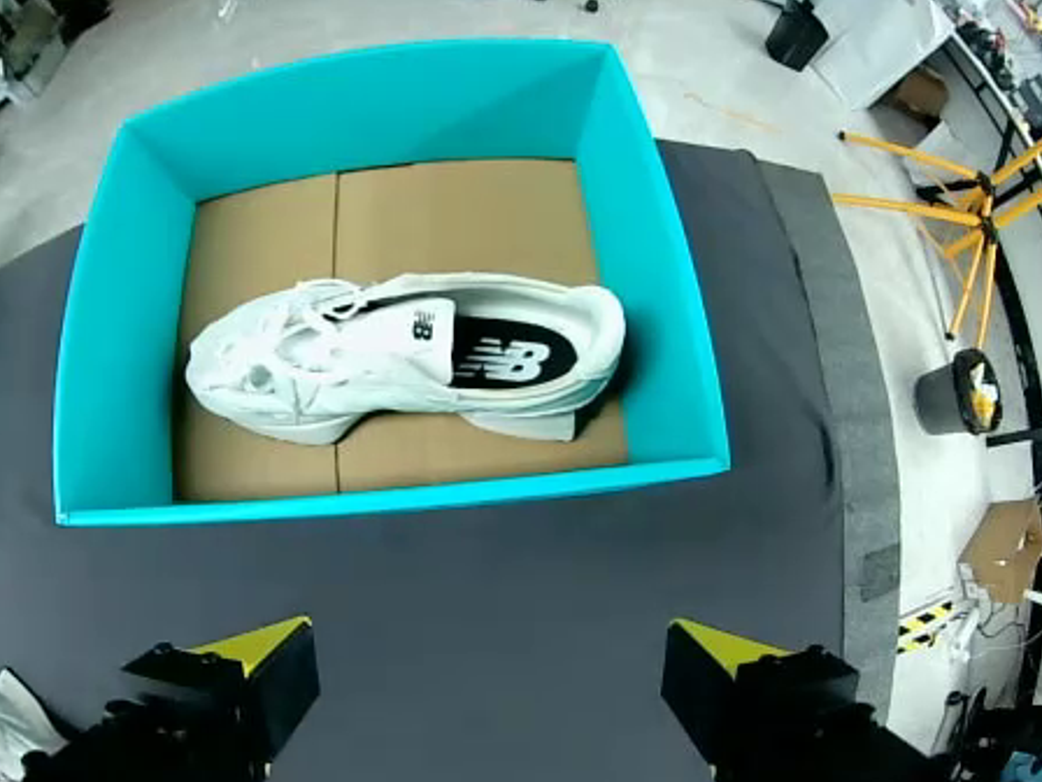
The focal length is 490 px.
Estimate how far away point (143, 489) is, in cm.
28.8
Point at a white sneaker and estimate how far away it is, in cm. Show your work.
Pixel: (510, 352)
Edge pixels: (404, 276), (407, 411)
Apparent size = √((407 − 404)² + (411 − 276)²) = 135 px
Real size ≈ 7.6 cm
Depth = focal length × real size / apparent size = 490 × 7.6 / 135 = 27.6 cm
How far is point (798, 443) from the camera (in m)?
0.366
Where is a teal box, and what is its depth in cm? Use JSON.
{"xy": [452, 98], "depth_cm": 29.5}
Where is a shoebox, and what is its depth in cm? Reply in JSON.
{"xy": [468, 154], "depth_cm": 36.6}
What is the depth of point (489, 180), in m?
0.371
